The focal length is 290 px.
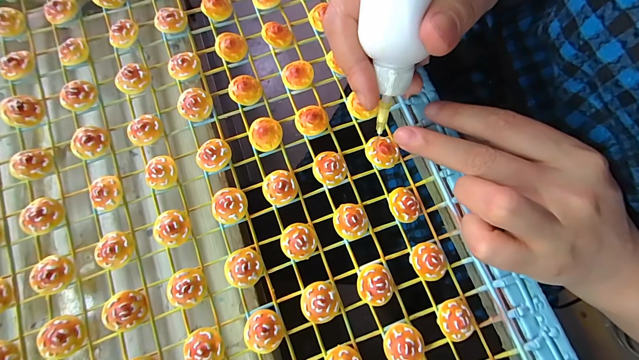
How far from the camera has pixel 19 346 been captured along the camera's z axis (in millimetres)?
145

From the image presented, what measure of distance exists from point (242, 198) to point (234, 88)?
68mm

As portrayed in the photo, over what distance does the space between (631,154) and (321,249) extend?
0.179 m

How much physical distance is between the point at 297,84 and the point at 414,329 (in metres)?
0.152

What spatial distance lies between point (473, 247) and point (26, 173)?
0.242 metres

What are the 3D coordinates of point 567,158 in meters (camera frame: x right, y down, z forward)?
(0.116, -0.010, 0.134)

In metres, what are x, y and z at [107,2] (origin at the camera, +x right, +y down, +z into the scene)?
(-0.139, -0.116, 0.188)

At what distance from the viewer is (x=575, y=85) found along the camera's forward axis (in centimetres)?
17.0

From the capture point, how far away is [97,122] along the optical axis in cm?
18.0

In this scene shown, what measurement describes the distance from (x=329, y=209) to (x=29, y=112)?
186mm

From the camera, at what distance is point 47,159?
166 millimetres

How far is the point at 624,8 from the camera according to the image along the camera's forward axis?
0.435 ft

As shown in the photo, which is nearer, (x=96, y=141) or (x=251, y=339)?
(x=251, y=339)

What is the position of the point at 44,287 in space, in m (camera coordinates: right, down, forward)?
(-0.141, 0.055, 0.147)

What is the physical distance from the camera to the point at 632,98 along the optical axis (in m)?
0.140

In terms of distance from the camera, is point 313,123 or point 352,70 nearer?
point 352,70

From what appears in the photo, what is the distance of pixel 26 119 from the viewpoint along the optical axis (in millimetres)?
169

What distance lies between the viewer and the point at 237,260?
0.151 m

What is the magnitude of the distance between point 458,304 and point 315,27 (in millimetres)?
186

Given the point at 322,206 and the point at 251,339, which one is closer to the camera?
the point at 251,339

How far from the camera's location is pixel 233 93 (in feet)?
0.572
